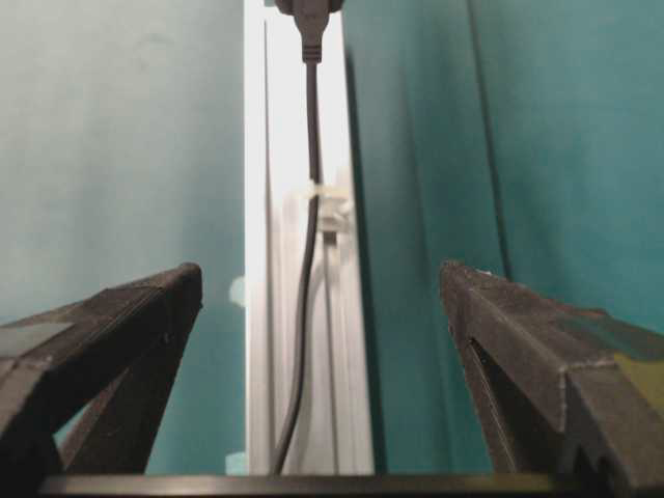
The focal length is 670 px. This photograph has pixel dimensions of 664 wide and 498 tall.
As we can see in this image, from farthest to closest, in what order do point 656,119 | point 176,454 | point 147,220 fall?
point 656,119, point 147,220, point 176,454

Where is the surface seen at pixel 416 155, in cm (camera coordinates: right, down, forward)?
(5.5, -6.4, 41.5)

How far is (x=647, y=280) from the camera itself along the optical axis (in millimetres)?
394

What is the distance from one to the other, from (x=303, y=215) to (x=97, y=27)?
19.0 centimetres

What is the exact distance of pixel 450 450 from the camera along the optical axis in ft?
1.14

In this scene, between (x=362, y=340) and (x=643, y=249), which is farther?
(x=643, y=249)

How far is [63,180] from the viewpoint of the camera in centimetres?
38.7

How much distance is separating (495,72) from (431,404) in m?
0.23

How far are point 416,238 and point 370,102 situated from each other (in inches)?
3.79

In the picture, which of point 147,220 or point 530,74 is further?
point 530,74

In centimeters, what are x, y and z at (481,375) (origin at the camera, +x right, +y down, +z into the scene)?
(2.9, 2.2, 12.9)

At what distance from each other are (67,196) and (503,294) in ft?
1.05

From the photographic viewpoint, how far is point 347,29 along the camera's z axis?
1.468ft

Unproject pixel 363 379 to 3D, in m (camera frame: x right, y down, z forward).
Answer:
(0.018, 0.061, 0.340)

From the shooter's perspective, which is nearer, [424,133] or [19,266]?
[19,266]

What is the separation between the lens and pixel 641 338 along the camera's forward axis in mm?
92

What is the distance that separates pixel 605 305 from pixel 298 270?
0.582ft

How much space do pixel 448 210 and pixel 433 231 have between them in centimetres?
1.8

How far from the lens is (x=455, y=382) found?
36.1 cm

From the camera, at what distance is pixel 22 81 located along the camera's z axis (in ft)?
1.35

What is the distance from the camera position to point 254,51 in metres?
0.42

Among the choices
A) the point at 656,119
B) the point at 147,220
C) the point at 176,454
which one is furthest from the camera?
the point at 656,119

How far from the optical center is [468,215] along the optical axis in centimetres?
40.2
